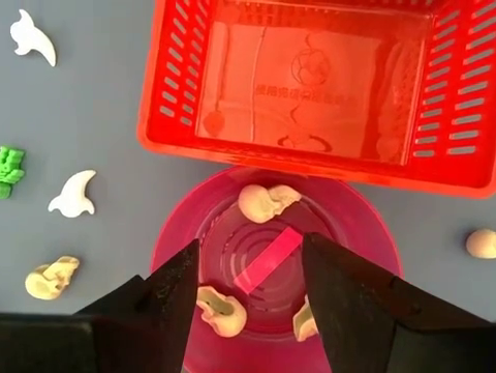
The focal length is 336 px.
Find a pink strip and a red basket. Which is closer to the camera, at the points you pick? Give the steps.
Pink strip: pixel (271, 258), depth ≈ 19.9 cm
Red basket: pixel (162, 93), depth ≈ 16.5 cm
Depths: 16.5 < 19.9
Closer: red basket
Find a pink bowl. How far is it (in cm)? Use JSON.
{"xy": [178, 224], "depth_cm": 17.3}
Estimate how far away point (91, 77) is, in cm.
21.2
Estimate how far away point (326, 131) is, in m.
0.193
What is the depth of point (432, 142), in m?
0.169
